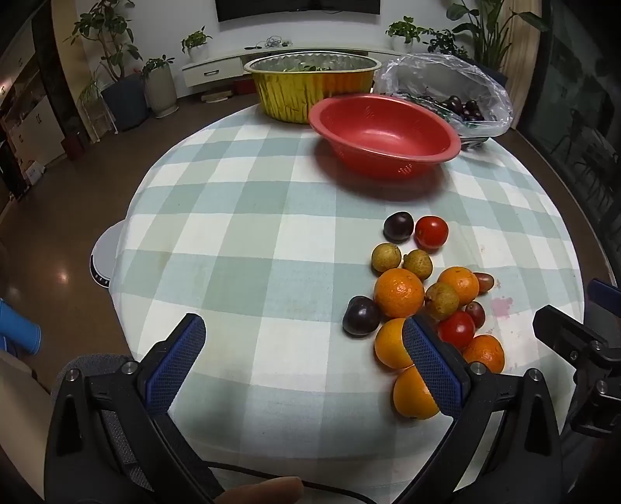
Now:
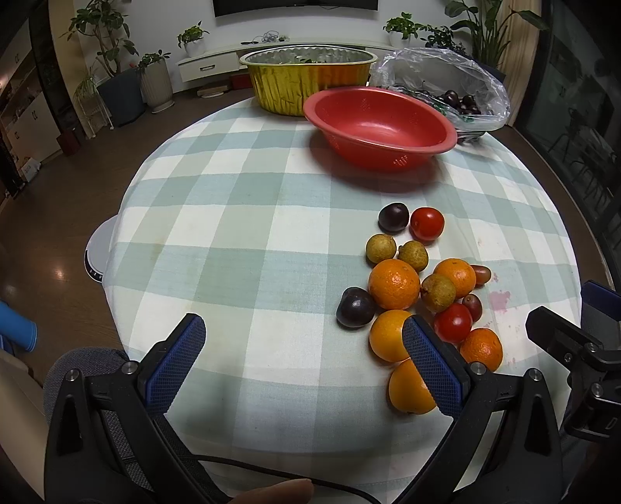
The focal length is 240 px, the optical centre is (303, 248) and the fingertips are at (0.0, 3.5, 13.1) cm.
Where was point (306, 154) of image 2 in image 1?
[311, 162]
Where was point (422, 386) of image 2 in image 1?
[424, 391]
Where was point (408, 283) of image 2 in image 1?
[412, 292]
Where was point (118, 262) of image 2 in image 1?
[125, 269]
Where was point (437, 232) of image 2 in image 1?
[442, 240]
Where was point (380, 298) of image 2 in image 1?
[385, 307]
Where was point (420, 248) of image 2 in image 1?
[424, 256]
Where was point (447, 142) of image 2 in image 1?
[451, 149]
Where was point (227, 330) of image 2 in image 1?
[234, 338]
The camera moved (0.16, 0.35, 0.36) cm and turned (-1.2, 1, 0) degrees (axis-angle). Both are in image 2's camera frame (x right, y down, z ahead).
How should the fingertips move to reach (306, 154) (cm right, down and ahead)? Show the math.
Same point in image 1: (311, 162)
Lens distortion: small
With the camera's turn undone = (311, 162) rotated by (1.2, -1, 0) degrees = (307, 156)
Disparity in y = 156 − 154 = 2 px, too small to triangulate
Depth by eye ≈ 28.7 cm
Right of the camera ≈ 0.4 cm
Down from the camera ≈ -11.9 cm
From the fingertips = (right, down, depth) − fingertips = (0.4, -11.9, 28.7) − (0.0, 3.5, 13.1) = (0.4, -15.4, 15.6) cm
Between the fingers? no
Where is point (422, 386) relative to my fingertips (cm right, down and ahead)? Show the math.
Same point in image 1: (424, 391)
Lens distortion: too large to triangulate
Depth by eye ≈ 11.0 cm
Right of the camera ≈ 6.9 cm
Down from the camera ≈ 8.1 cm
From the fingertips = (right, down, depth) − fingertips = (6.9, 8.1, 11.0) − (0.0, 3.5, 13.1) = (6.9, 4.6, -2.1) cm
Between the fingers? no
